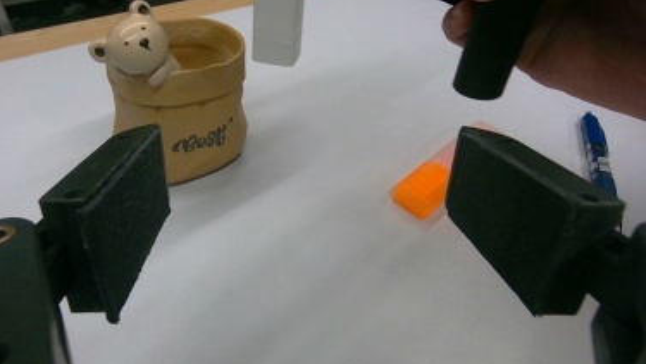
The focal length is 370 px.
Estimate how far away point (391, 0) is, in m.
0.512
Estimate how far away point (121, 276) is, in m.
0.078
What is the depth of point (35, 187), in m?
0.226
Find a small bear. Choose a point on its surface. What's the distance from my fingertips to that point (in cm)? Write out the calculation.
Where the fingertips would meet: pixel (314, 187), depth: about 11.2 cm
Small bear: pixel (135, 54), depth: about 16.6 cm
Forward = object depth - fingertip depth = 16.6 - 11.2 = 5.4 cm
Right of the fingertips: about -7.5 cm
Down from the fingertips: about -5.6 cm
Distance = sqrt(forward^2 + right^2 + down^2) = sqrt(5.4^2 + (-7.5)^2 + (-5.6)^2) = 10.8 cm
